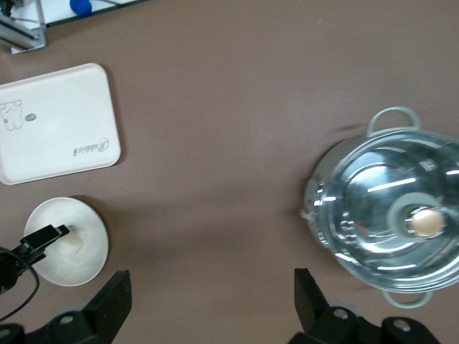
The pot at (381, 195) is positioned to the gripper's right.
In the gripper's forward direction, the gap from the tips to the pot at (381, 195) measures 327 mm.
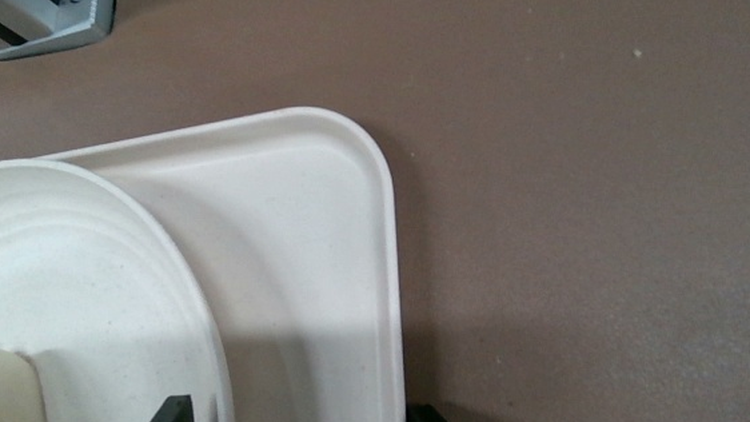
The plate at (35, 261) is positioned to the gripper's left.
In the gripper's forward direction, the gap from the tips to the tray at (272, 200) measures 22 mm.
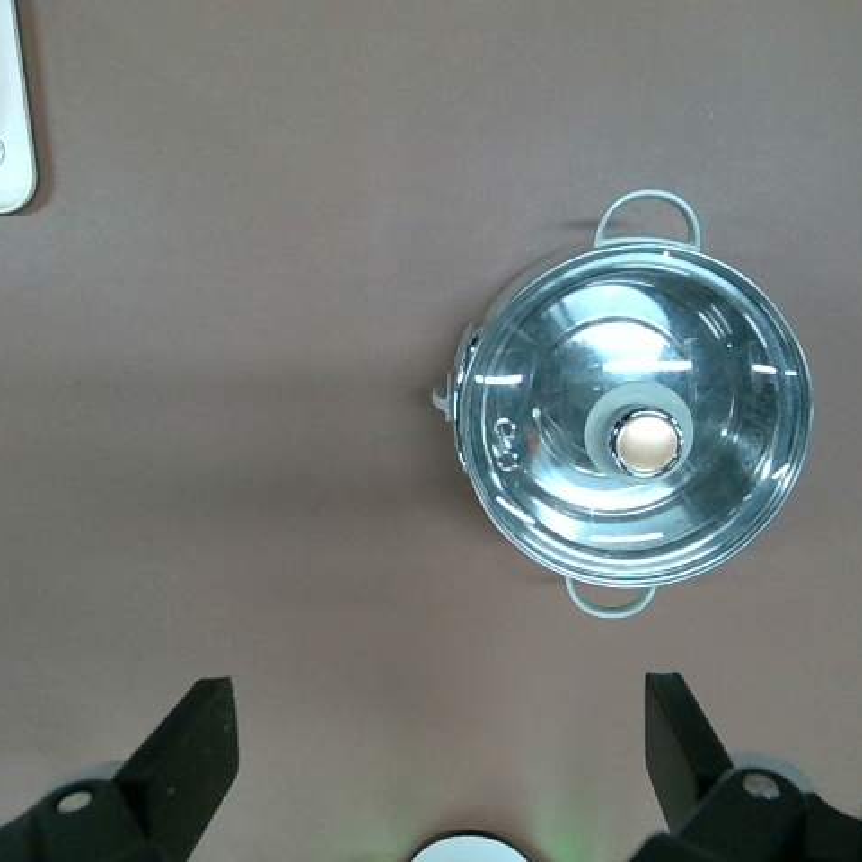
The pot at (624, 403) is positioned to the gripper's right.
In the gripper's forward direction, the gap from the tips to the pot at (624, 403) measures 284 mm.
